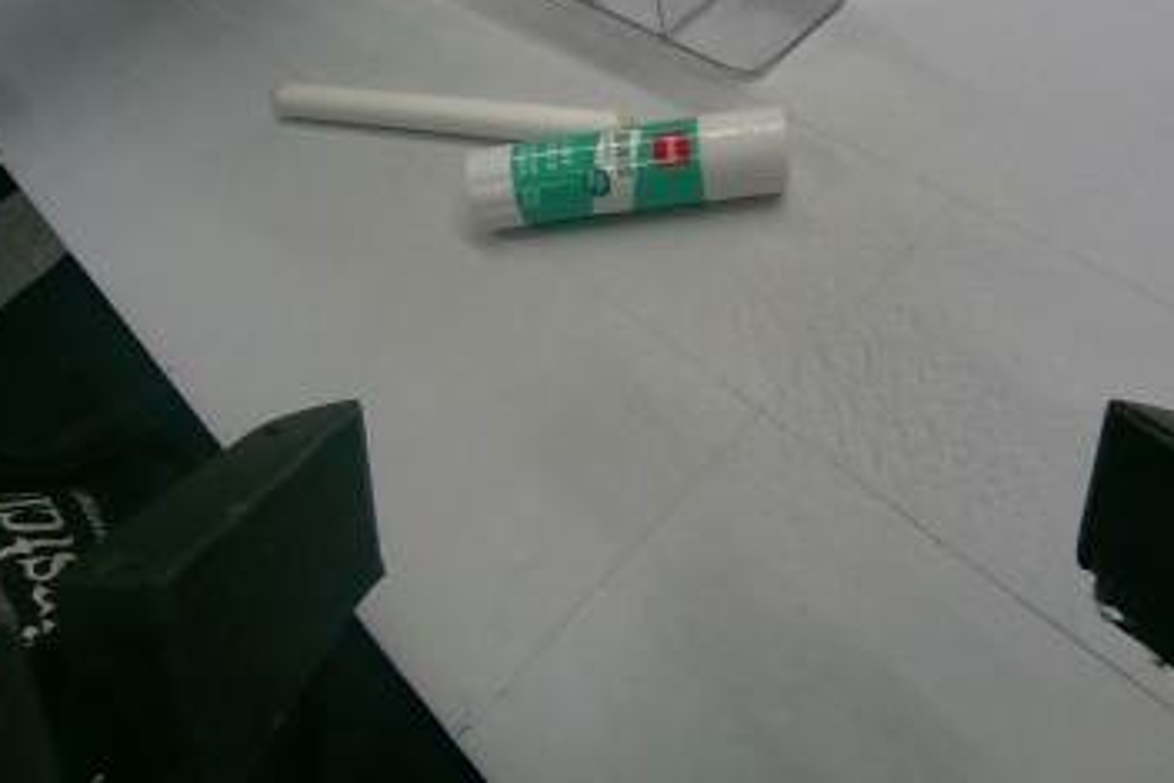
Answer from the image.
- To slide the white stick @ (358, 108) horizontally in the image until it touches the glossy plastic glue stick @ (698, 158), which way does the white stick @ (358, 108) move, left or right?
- Right.
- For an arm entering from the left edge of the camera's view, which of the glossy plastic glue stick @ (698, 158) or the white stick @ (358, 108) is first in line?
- The white stick.
